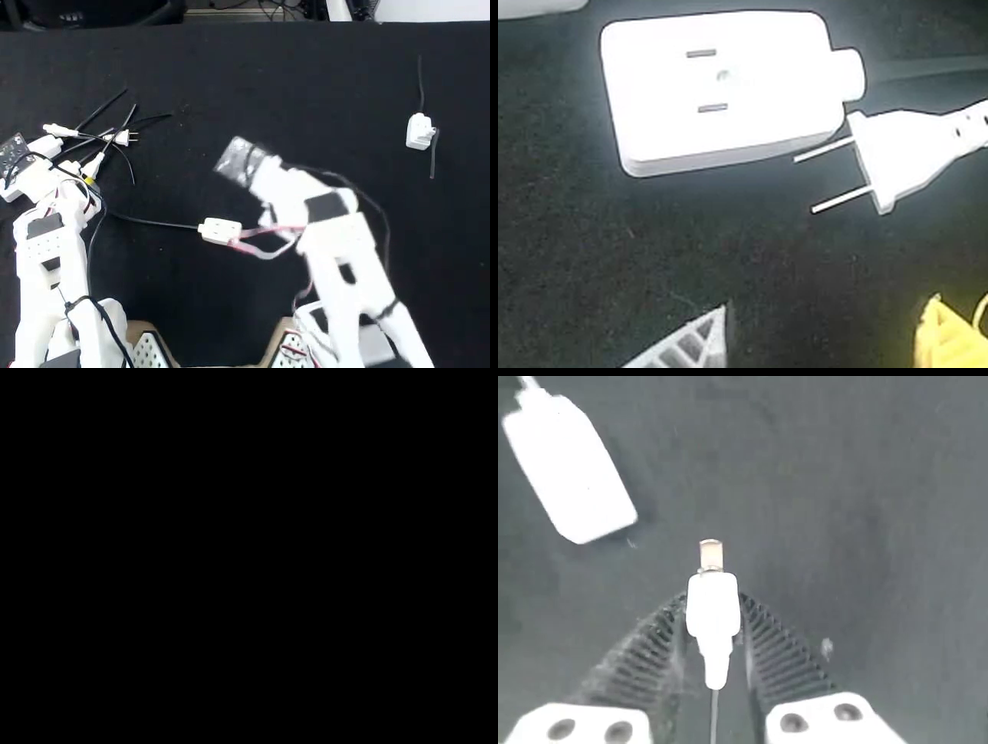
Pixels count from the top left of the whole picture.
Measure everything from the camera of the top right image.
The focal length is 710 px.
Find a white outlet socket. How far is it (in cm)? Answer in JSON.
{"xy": [719, 88], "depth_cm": 15.0}
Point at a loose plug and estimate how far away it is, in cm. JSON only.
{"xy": [915, 152], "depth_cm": 16.4}
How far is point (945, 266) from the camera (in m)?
0.177
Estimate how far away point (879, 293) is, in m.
0.173
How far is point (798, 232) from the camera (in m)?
0.171
